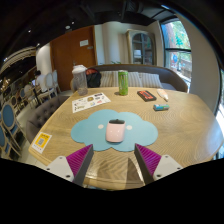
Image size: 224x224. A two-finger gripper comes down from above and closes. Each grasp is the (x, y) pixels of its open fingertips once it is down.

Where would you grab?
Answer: [[104, 131], [127, 132]]

